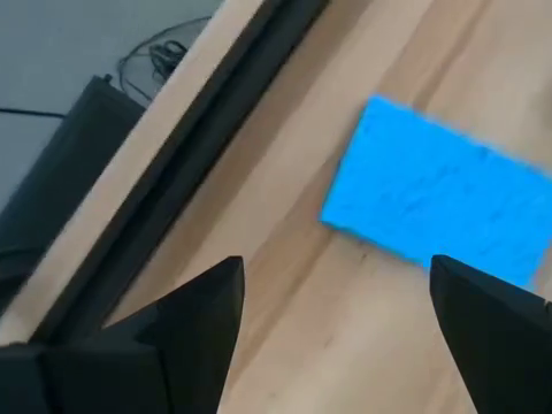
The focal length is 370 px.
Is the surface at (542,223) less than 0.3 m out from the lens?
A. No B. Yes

B

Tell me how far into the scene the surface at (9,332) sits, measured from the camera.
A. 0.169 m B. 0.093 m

A

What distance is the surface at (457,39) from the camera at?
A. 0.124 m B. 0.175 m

B

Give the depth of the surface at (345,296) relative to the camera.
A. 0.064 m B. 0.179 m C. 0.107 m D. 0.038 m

B

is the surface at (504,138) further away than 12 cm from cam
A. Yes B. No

A

